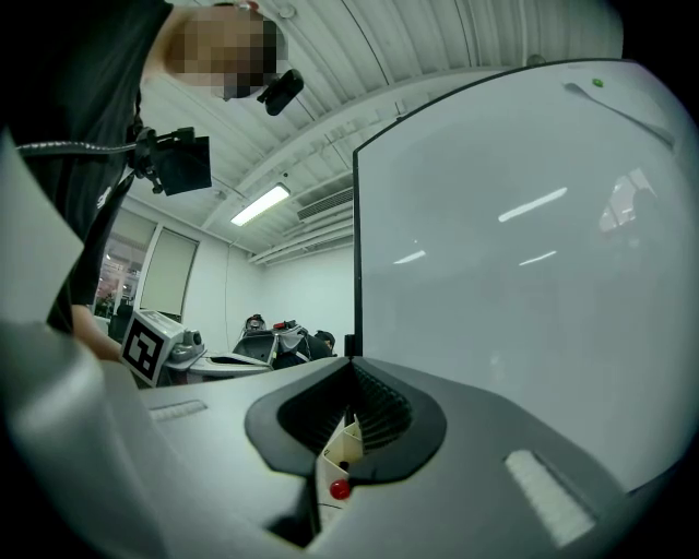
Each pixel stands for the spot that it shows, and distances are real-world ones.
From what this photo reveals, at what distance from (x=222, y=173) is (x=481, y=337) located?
2482mm

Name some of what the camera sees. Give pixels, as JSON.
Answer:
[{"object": "red-tipped marker", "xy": [340, 491]}]

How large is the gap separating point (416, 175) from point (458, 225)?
0.144 metres

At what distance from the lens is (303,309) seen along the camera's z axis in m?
2.762

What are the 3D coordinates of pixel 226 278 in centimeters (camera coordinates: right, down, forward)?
(-246.9, 2.1, 280.8)

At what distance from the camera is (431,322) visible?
22.2 cm

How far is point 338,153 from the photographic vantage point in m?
1.360

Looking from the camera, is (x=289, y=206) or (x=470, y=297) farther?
(x=289, y=206)

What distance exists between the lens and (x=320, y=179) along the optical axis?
5.564 feet

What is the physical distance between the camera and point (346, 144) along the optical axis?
1.280 m

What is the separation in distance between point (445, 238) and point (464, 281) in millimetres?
72

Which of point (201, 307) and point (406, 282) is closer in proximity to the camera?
point (406, 282)

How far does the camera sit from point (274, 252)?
2843 millimetres

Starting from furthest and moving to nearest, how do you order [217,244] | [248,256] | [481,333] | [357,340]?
[248,256]
[217,244]
[357,340]
[481,333]

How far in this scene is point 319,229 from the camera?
2219 millimetres

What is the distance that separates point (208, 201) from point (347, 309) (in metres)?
2.626

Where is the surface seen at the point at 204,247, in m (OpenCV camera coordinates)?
(-2.774, -0.579, 2.486)

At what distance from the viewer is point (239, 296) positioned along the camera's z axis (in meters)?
2.996
